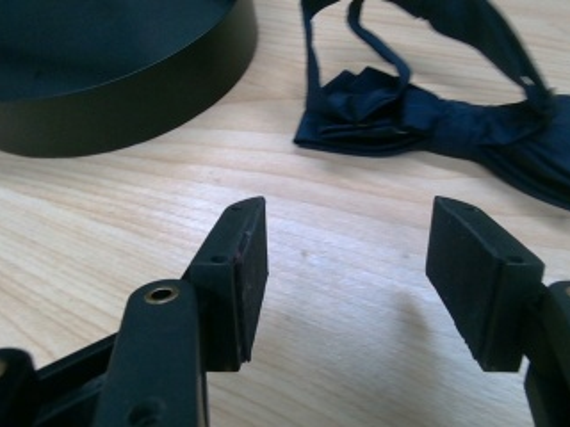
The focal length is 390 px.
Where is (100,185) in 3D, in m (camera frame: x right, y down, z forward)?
(-0.070, -0.011, 0.153)

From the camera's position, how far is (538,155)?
4.83 inches

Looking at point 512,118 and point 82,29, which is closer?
point 512,118

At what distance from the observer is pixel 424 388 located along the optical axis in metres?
0.10

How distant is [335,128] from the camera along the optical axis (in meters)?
0.14

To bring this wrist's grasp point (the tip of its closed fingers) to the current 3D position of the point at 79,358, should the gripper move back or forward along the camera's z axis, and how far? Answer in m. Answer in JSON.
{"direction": "back", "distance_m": 0.046}

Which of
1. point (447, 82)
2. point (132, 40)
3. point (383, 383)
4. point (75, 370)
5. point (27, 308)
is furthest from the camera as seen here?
point (132, 40)

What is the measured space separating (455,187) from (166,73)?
114 millimetres

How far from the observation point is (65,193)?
6.03 inches

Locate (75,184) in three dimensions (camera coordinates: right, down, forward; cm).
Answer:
(-8.0, -1.1, 15.5)

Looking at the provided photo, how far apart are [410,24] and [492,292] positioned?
173mm

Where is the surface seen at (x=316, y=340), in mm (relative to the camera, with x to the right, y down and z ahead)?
(9, 37, 113)

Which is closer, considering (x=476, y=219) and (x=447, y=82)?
(x=476, y=219)

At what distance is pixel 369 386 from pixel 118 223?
0.332 ft

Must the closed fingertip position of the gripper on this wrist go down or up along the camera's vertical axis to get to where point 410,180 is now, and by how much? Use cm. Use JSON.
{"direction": "up", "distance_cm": 2.1}

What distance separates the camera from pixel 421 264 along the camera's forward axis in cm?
12.3

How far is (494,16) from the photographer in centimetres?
12.1

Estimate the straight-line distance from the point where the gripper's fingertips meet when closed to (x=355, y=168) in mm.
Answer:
45

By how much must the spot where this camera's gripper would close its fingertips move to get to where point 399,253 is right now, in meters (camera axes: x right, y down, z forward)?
(0.020, 0.005, 0.014)

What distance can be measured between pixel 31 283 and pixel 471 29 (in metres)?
0.17

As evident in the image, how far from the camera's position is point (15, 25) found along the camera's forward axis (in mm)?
221

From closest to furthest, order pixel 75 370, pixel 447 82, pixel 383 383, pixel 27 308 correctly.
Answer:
pixel 75 370
pixel 383 383
pixel 27 308
pixel 447 82

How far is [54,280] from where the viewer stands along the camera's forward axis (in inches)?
5.22

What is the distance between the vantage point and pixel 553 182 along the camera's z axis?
0.12 metres

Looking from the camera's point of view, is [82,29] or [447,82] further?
[82,29]

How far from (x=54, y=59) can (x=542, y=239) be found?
23.1 centimetres

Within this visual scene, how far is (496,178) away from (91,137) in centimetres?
15.4
